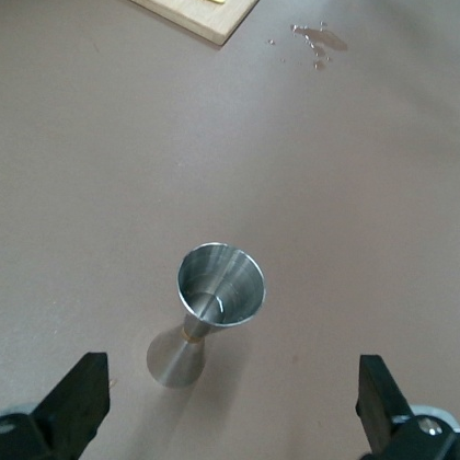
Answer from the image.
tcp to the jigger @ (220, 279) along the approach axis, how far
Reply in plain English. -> 3.0 in ahead.
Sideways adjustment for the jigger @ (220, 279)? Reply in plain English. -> 0.5 in to the left, more or less.
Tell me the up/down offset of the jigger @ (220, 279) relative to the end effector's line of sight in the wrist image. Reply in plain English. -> Moving 0.5 in up aligns it.
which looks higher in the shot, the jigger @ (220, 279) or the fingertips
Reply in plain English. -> The jigger @ (220, 279) is higher in the shot.
